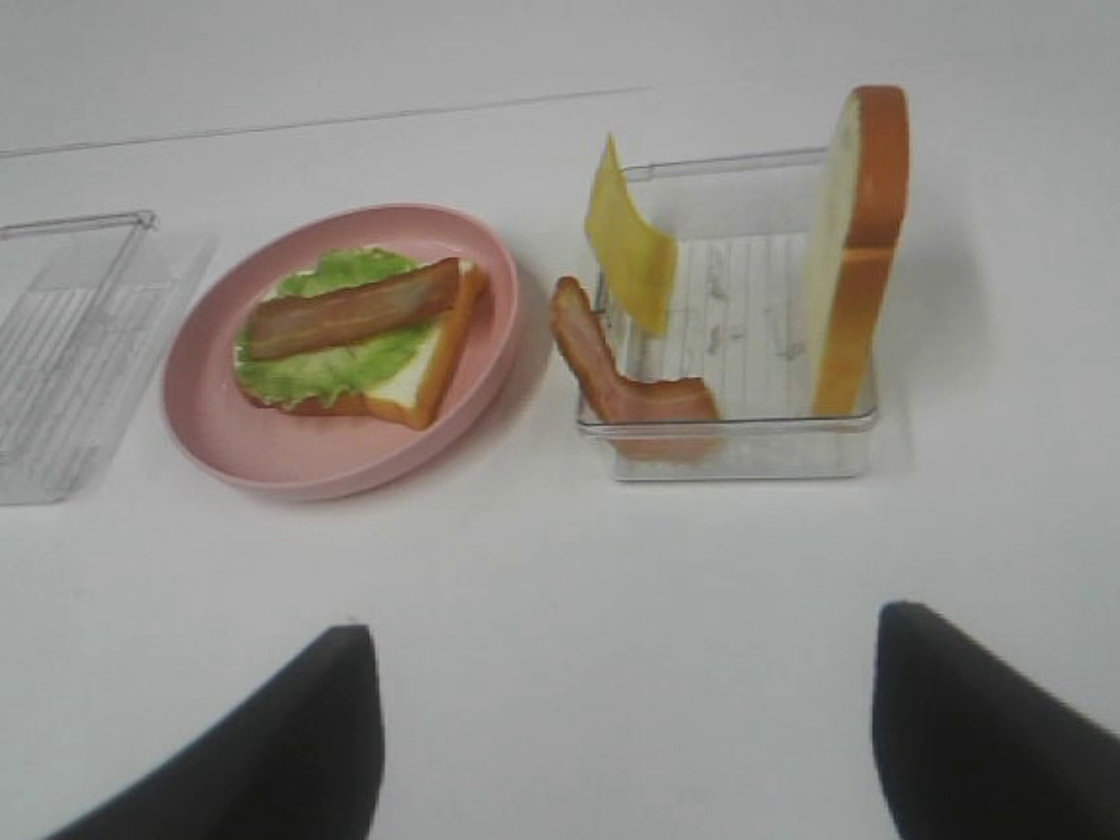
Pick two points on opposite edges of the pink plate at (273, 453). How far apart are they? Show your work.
True size ≈ 19.9 cm
Edge pixels: (177, 438), (516, 269)
Size in pixels = √((516 - 177)² + (438 - 269)²) = 379 px
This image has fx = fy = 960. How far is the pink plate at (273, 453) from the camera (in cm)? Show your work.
Depth = focal length · true size / size in pixels = 960 · 19.9 / 379 = 50.4 cm
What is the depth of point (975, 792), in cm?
9.3
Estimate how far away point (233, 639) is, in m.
0.454
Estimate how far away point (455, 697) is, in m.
0.413
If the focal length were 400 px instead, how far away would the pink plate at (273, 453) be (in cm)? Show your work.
Depth = focal length · true size / size in pixels = 400 · 19.9 / 379 = 21.0 cm
